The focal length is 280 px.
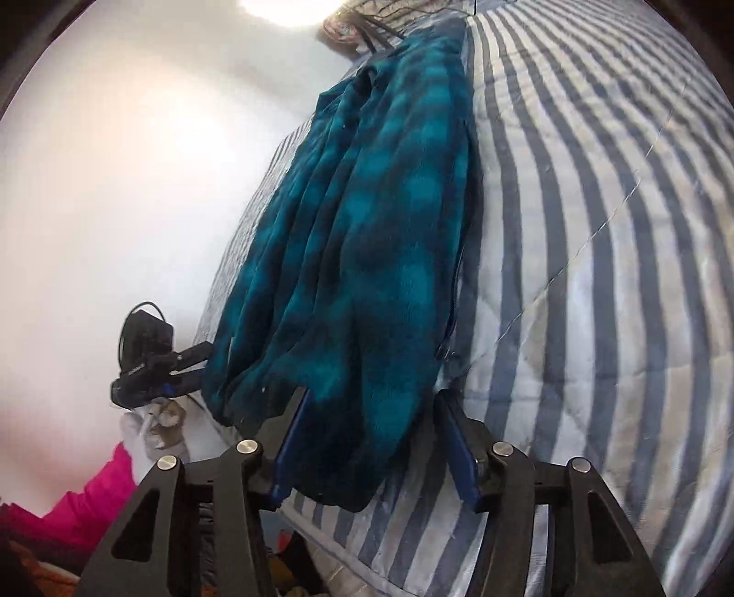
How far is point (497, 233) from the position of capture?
0.390 feet

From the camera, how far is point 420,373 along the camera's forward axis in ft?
0.373

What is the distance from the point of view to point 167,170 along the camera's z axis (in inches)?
22.04

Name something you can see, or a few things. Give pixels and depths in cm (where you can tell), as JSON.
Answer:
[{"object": "fleece jacket", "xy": [349, 257]}, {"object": "striped quilt", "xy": [597, 230], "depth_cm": 8.2}]

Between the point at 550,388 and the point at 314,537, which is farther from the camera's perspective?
the point at 314,537

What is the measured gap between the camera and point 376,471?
0.112 m

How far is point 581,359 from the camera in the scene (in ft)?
0.244

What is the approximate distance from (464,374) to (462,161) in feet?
0.378

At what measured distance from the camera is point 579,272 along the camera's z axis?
0.279 feet

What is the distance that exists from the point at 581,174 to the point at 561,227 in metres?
0.033

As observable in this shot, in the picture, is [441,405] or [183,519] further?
[441,405]

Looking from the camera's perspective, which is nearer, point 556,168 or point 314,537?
point 556,168

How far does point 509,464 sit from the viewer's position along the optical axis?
6.5cm

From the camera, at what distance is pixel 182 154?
57.2 cm

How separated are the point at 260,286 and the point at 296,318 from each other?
76mm

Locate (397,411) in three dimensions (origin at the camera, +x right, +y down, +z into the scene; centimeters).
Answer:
(1.2, 4.0, 11.3)

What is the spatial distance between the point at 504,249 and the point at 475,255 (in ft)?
0.051

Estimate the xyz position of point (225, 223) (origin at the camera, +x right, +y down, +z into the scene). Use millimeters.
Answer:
(-399, -253, 689)
